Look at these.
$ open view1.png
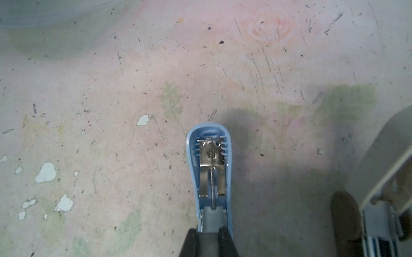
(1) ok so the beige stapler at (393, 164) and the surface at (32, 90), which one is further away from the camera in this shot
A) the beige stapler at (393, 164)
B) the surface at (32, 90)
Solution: B
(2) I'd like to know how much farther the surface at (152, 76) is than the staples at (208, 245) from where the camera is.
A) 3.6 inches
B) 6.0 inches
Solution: A
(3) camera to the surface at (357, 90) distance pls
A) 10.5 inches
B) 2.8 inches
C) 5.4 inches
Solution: C
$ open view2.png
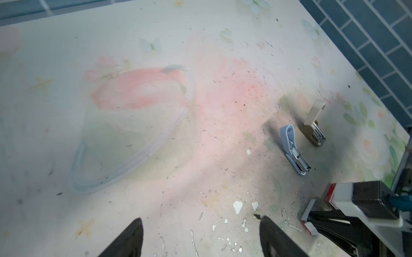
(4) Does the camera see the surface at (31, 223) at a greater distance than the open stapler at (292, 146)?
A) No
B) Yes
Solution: A
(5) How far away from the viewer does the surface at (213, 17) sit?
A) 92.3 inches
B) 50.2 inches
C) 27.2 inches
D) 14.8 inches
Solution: D
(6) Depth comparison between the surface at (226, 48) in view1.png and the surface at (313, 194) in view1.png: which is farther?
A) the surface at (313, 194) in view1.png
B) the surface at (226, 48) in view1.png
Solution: B
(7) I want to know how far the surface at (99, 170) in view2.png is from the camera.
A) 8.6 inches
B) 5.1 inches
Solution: A
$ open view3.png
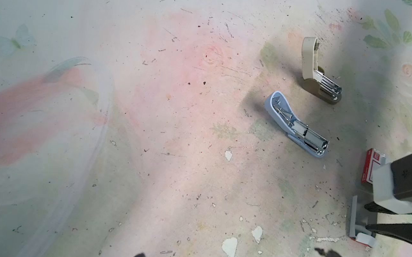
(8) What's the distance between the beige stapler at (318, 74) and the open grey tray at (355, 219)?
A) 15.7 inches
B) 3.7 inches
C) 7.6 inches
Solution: C
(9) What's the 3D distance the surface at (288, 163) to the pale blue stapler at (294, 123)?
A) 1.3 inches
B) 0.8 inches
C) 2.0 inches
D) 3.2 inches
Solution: C
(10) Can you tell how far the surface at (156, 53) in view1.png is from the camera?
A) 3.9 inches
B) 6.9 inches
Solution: B
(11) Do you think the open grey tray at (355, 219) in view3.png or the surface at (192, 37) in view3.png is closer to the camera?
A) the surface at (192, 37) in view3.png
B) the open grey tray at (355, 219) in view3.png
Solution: B
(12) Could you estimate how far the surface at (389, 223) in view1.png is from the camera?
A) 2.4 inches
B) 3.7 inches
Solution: B
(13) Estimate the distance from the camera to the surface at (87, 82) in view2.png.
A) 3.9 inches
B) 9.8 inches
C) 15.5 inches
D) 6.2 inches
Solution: B
